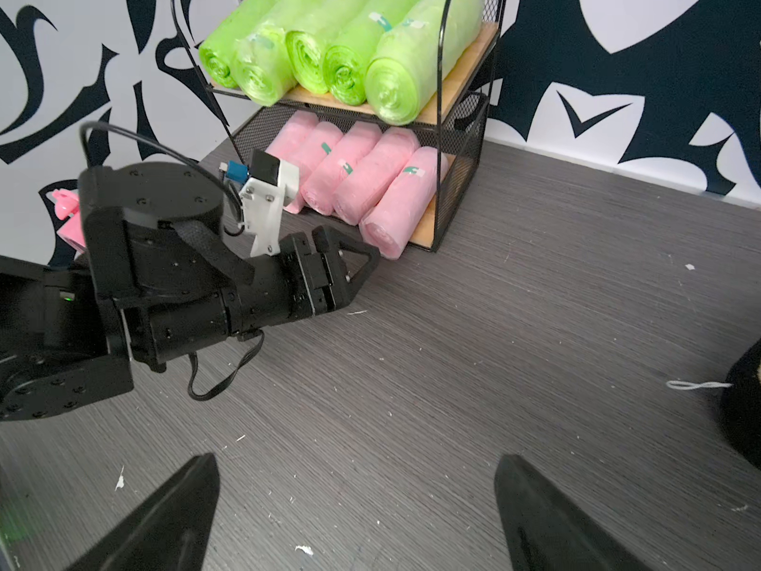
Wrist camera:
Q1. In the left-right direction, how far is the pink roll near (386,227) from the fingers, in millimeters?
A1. Right by 25 mm

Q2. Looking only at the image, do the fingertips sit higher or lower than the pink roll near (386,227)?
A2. Lower

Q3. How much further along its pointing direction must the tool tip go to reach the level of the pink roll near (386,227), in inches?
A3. 11.7 in

